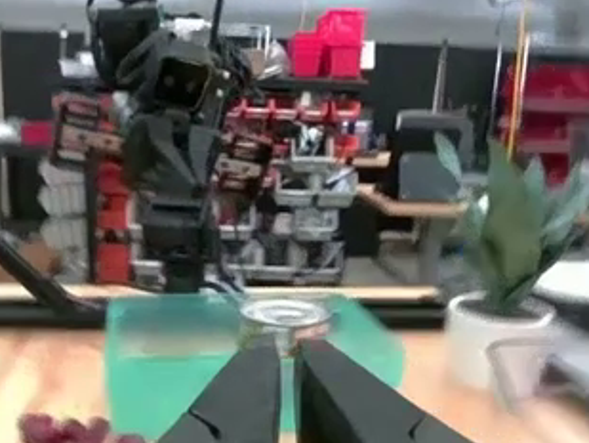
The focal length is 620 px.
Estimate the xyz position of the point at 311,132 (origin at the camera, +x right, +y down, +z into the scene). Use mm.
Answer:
(52, -320, 2288)

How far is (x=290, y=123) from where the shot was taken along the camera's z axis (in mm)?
2287

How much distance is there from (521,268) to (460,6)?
172.97 inches

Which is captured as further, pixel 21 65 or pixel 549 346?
pixel 21 65

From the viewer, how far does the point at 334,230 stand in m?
2.360

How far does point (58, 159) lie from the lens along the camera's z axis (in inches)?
18.26

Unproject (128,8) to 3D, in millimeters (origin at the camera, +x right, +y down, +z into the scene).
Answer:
(-143, -181, 520)

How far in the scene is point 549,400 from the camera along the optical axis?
0.600 m

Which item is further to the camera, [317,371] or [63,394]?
[63,394]

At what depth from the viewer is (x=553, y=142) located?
4.275 meters

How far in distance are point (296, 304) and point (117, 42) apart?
0.945 ft

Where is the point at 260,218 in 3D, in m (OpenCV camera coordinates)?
(-0.143, -0.009, 2.408)

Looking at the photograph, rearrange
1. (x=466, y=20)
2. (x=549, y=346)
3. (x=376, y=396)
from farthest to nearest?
(x=466, y=20)
(x=549, y=346)
(x=376, y=396)

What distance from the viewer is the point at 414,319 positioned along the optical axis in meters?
0.778

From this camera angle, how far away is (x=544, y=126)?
424.7cm

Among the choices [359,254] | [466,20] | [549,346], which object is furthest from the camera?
[466,20]

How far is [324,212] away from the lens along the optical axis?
234.0 cm

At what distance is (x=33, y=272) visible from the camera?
2.257 feet

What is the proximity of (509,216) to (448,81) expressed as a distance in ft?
14.060

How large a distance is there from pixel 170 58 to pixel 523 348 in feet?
1.342

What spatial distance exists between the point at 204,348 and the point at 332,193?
168.5 cm

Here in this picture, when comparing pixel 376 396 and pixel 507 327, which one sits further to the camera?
pixel 507 327

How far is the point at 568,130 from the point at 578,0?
3.394ft
